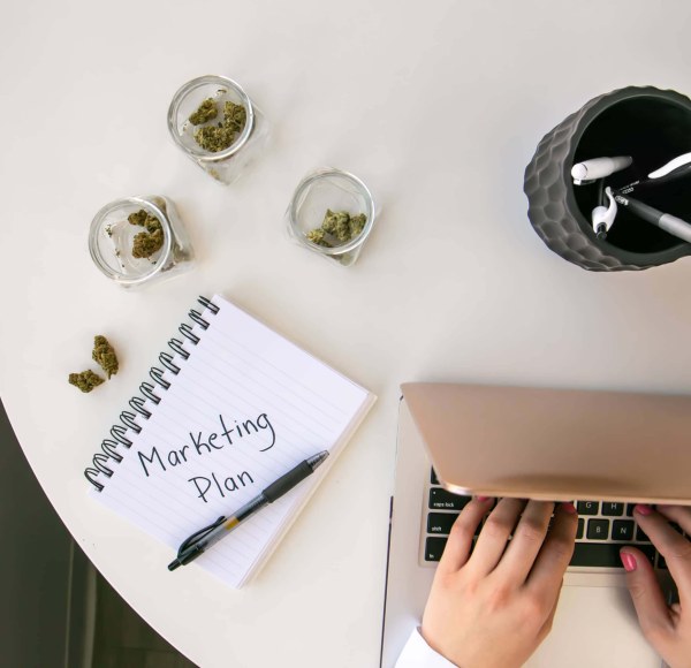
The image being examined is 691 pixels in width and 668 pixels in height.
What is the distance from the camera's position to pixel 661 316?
0.66 m

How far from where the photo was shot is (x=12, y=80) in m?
0.64

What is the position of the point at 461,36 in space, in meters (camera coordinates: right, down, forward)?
(0.12, -0.30, 0.63)

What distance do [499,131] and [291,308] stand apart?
0.28m

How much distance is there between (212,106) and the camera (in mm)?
619

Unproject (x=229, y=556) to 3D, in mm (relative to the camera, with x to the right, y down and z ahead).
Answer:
(-121, 232, 658)

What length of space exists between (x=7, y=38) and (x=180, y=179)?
0.22 m

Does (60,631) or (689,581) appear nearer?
(689,581)

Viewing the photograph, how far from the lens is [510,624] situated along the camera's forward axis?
24.8 inches

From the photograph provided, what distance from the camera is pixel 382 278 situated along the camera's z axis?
65 cm

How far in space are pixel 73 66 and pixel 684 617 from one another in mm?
831

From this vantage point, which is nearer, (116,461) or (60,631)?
(116,461)

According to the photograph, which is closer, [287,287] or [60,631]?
[287,287]

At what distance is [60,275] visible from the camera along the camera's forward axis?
658 millimetres

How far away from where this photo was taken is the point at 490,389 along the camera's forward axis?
65 centimetres

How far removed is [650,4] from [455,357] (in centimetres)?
40

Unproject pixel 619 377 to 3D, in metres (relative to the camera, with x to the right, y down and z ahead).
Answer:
(0.29, 0.05, 0.67)

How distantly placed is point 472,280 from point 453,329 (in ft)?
0.18

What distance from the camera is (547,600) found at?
0.62 metres

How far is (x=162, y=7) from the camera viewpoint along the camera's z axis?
0.63 meters

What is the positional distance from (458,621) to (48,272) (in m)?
0.55
